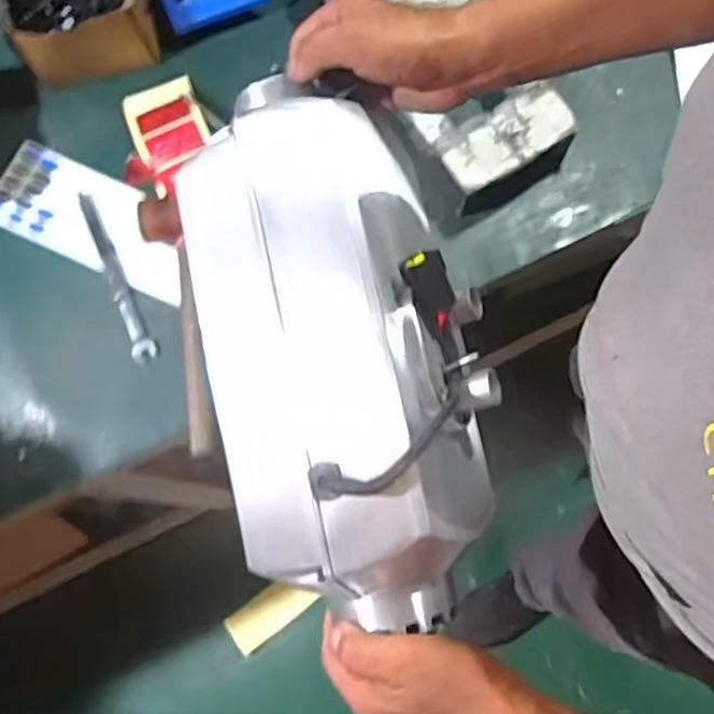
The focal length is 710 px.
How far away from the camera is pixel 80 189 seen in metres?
0.831

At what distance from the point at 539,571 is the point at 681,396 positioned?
3.130 ft

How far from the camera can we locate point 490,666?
406 millimetres

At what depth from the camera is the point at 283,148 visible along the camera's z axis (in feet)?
1.626

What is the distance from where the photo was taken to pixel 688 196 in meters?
0.294

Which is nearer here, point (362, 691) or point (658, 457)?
point (658, 457)

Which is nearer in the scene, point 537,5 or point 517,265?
point 537,5

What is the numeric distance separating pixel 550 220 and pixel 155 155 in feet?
1.460

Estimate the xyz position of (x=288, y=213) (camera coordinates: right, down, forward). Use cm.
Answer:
(-4.5, -10.2, 52.0)

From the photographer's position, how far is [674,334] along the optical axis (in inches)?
11.71

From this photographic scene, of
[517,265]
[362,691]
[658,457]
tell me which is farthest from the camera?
[517,265]

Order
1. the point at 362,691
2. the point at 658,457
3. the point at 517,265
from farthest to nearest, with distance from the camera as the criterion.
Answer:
the point at 517,265, the point at 362,691, the point at 658,457

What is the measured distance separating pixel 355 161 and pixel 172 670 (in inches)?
49.09

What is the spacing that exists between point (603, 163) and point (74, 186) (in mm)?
594

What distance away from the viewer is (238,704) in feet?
4.760

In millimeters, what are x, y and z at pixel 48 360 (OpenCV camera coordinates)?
(-323, 5, 791)

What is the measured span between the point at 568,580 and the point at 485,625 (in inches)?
16.77

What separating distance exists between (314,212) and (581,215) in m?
0.381

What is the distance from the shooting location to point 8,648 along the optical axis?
153.1cm

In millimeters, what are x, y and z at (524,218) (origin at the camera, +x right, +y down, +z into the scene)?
(189, -152, 776)

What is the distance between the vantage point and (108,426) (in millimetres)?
751

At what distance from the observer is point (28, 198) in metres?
0.838
